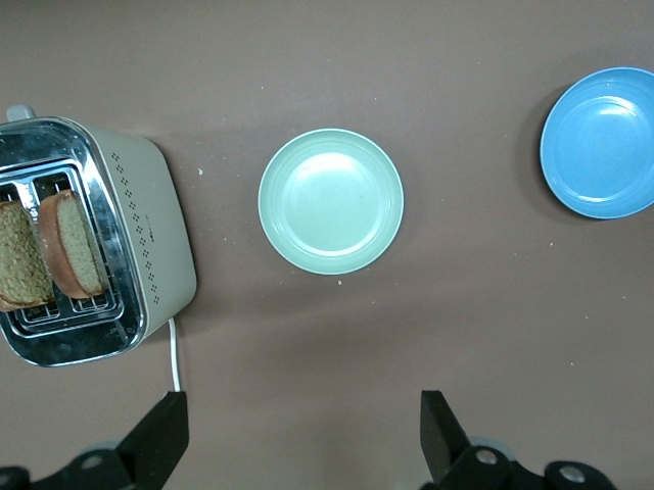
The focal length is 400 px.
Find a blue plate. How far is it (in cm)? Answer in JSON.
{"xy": [598, 132], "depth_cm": 53.8}
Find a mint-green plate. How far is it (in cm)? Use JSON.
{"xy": [330, 191], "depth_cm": 55.5}
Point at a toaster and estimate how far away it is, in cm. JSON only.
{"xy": [117, 170], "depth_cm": 40.8}
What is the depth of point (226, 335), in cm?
59.7
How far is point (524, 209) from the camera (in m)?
0.564
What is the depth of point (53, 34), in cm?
52.9
